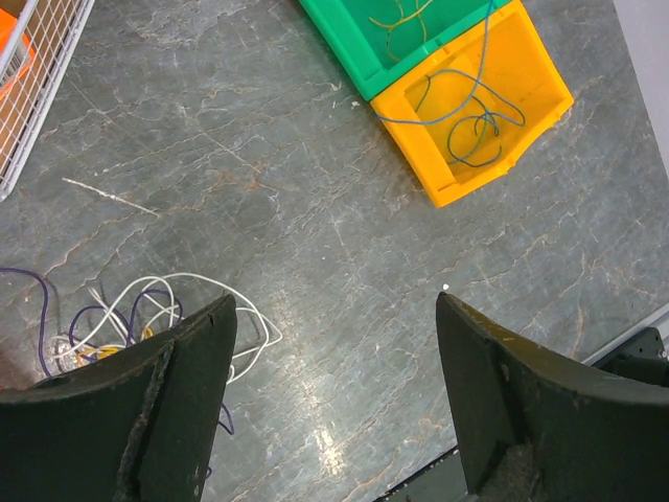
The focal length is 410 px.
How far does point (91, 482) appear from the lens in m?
0.065

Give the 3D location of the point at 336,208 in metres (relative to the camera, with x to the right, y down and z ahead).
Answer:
(-0.005, -0.040, 0.377)

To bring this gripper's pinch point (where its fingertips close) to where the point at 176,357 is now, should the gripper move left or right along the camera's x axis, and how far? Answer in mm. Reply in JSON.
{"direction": "left", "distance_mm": 35}

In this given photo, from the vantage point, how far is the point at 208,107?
339 millimetres

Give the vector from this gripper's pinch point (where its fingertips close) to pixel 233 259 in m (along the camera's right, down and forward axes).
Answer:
(-0.085, -0.013, 0.184)

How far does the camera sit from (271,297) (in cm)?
34.3

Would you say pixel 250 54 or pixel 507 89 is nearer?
pixel 250 54

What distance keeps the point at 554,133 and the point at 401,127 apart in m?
0.265

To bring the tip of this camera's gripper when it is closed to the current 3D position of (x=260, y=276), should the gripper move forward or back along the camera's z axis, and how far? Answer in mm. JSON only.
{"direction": "forward", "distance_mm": 192}

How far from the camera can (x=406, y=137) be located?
14.74 inches

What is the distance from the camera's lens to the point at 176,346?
3.78 inches

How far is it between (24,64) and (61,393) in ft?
0.994

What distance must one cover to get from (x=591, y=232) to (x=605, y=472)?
0.551 metres

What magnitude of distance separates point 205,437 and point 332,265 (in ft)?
0.857

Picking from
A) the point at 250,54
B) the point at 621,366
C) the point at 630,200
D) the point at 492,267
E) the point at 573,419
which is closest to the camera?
the point at 573,419

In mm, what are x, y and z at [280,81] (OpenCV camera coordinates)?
(-55, -154, 368)

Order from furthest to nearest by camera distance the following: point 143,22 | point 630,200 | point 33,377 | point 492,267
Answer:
point 630,200
point 492,267
point 143,22
point 33,377

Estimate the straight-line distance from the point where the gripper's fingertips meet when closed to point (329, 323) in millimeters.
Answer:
217

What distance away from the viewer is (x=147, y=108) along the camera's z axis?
12.56 inches

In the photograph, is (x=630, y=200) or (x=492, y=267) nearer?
(x=492, y=267)

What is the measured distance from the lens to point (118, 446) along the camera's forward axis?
0.070m

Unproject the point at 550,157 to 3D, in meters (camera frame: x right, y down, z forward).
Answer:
(0.262, -0.118, 0.509)

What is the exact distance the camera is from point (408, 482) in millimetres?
375

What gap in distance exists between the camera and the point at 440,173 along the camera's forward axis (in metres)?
0.380

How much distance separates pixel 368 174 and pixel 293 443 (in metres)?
0.250

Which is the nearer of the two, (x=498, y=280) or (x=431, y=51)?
(x=431, y=51)
